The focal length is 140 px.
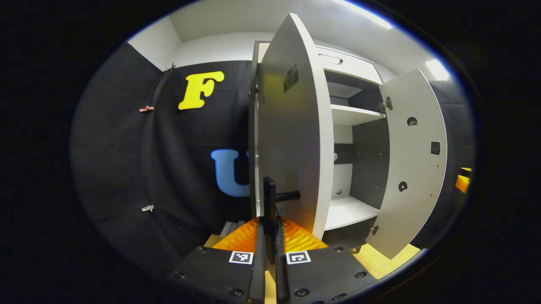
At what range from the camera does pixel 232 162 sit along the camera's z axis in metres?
0.705

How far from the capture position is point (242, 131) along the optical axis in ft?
2.353

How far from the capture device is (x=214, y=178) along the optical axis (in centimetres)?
68.5

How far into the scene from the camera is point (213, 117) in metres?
0.690

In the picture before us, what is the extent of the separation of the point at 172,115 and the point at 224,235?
794 millimetres

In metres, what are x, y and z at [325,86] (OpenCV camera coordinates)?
(0.050, -0.069, 0.100)

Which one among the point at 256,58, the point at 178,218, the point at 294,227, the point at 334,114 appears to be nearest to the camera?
the point at 294,227

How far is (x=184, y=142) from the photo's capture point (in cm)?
65.0

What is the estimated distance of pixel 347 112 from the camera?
377mm

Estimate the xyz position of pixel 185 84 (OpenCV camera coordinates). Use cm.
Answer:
(-55.4, -51.7, 65.3)

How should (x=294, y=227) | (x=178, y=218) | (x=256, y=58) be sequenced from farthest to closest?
(x=178, y=218) → (x=256, y=58) → (x=294, y=227)

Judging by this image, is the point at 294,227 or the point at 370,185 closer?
the point at 294,227

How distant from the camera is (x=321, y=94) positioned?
100 mm

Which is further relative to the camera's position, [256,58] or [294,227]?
[256,58]

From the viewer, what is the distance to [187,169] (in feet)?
2.120

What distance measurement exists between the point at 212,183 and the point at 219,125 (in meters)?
0.365

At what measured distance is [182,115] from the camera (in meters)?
0.649

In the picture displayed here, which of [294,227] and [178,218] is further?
[178,218]

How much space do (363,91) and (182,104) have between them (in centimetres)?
98.2

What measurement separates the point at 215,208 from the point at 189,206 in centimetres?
16.5

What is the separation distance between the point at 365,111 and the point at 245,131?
0.585 metres

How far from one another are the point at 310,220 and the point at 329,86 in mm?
601

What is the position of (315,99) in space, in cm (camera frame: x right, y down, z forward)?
(3.9, -5.4, 10.4)
